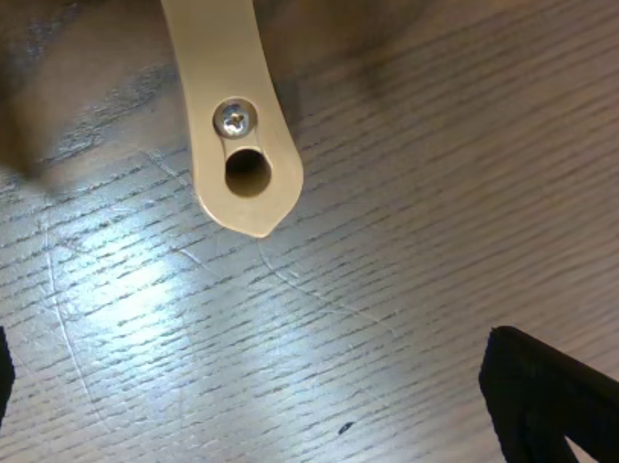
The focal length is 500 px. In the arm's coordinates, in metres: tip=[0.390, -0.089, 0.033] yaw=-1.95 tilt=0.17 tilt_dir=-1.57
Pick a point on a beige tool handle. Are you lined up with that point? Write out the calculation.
Beige tool handle: at (249, 174)
Where the gripper would land: (217, 257)
Gap right in the picture ≈ 0.006 m
Gap up in the picture ≈ 0.028 m
Picture right, in the arm's axes = (cos(yaw), sin(yaw)) = (cos(-1.95), sin(-1.95)) = (-0.370, -0.929)
Picture up, in the arm's axes = (-sin(yaw), cos(yaw)) = (0.929, -0.370)
Move = gap right × picture right + gap up × picture up = 0.006 × (-0.370, -0.929) + 0.028 × (0.929, -0.370) = (0.024, -0.016) m
Goal = tip + move = (0.390, -0.089) + (0.024, -0.016) = (0.414, -0.105) m
Length of the move = √(0.024² + (-0.016)²) = 0.029 m
Lined up (within 0.02 m)? 0.029 ≥ 0.02, so no
